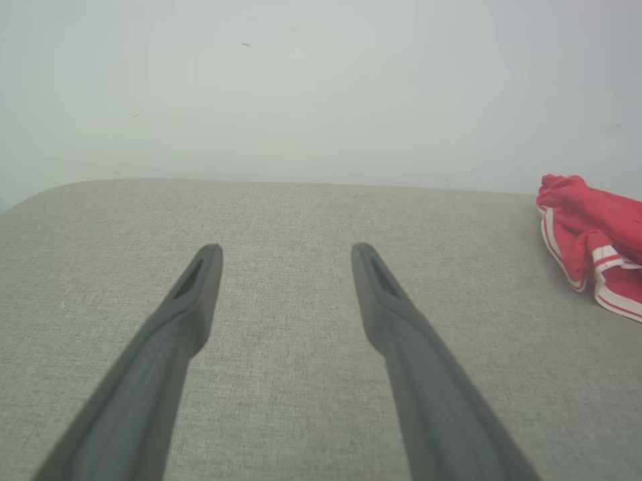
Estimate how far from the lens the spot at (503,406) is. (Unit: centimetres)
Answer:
Maybe 20 centimetres.
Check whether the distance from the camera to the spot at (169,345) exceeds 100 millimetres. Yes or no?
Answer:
No.
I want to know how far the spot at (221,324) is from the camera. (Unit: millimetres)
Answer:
I'd say 230 millimetres.
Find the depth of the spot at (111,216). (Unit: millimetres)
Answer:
Looks like 349 millimetres.
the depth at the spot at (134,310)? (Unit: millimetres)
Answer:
236 millimetres.
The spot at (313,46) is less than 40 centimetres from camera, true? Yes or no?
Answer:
No.
